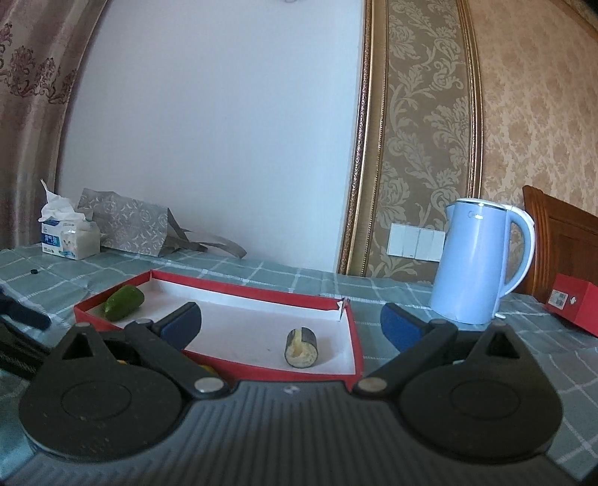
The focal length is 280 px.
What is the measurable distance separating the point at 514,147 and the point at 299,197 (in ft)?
2.655

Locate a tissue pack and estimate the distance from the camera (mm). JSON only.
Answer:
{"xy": [69, 239], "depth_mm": 457}

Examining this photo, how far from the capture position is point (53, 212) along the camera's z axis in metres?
0.464

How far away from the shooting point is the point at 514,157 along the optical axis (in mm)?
717

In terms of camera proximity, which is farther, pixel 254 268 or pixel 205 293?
pixel 254 268

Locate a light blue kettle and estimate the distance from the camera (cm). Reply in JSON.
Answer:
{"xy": [480, 261], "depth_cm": 43.5}

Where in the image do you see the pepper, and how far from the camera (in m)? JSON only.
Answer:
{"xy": [125, 302], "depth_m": 0.307}

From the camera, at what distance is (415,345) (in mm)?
72

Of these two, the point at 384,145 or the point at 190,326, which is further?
the point at 384,145

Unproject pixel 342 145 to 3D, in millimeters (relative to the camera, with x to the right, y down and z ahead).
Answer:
(162, -284, 824)

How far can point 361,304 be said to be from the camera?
0.499 meters

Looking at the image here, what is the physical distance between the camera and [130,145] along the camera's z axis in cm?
89.5

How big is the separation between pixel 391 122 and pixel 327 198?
12.00 inches

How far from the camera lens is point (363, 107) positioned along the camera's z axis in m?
0.706

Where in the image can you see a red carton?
(575, 304)

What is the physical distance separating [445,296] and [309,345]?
1.145 ft

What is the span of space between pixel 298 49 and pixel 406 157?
516 millimetres

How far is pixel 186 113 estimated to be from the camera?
86.0 cm

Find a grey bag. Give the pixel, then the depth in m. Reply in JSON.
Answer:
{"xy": [130, 228], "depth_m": 0.588}

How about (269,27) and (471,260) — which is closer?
(471,260)

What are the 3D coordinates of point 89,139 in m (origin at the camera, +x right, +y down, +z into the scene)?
(-0.860, -0.420, 0.912)

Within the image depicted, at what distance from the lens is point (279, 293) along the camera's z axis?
41.3 cm
